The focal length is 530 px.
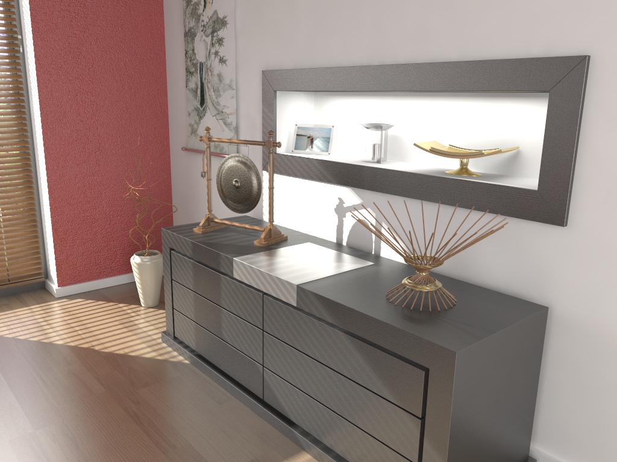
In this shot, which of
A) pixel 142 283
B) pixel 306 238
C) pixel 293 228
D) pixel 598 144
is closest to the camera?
pixel 598 144

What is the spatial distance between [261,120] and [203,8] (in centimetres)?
81

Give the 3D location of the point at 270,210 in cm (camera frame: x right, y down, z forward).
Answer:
(-17, -9, 236)

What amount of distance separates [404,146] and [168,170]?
1870 millimetres

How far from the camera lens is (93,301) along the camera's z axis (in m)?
3.28

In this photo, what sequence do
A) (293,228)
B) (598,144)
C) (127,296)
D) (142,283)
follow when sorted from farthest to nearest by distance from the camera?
(127,296) → (142,283) → (293,228) → (598,144)

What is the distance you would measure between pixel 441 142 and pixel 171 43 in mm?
2020

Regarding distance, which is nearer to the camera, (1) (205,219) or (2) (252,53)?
(1) (205,219)

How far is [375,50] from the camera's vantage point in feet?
7.08

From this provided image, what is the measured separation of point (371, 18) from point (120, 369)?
190cm

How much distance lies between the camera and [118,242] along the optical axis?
3.54m

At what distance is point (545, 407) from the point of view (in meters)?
1.82

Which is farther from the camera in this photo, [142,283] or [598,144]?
[142,283]

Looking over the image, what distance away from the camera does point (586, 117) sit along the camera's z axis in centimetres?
158

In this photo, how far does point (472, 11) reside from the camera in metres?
1.81

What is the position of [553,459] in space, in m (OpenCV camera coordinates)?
(0.83, 0.77, 1.81)

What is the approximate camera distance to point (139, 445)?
1.94 meters

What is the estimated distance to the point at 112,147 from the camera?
3.39 meters

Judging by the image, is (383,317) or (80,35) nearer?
(383,317)

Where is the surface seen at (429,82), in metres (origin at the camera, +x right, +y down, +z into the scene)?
(0.44, -0.54, 1.96)

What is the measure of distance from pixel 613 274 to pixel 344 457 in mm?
1027

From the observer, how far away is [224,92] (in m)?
3.01

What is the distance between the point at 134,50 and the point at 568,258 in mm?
2829
